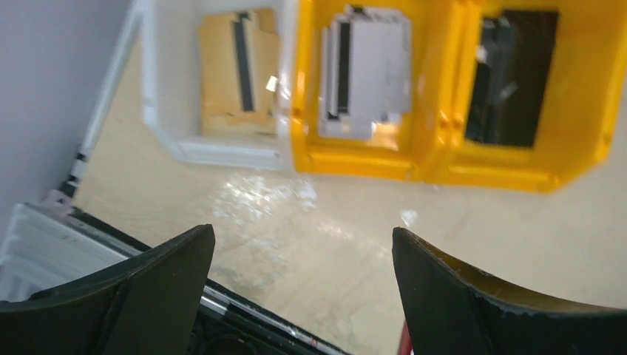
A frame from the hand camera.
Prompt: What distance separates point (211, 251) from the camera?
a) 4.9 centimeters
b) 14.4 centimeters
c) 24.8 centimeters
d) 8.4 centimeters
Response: b

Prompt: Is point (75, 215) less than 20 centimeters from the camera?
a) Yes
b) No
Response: b

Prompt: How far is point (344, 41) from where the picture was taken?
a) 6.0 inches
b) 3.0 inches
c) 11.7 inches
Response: c

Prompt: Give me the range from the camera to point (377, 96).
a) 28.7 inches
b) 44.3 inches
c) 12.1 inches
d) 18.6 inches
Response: c

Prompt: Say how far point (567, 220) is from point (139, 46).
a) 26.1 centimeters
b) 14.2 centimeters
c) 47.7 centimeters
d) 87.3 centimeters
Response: c

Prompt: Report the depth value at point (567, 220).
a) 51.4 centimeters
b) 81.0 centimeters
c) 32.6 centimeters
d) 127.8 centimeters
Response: c

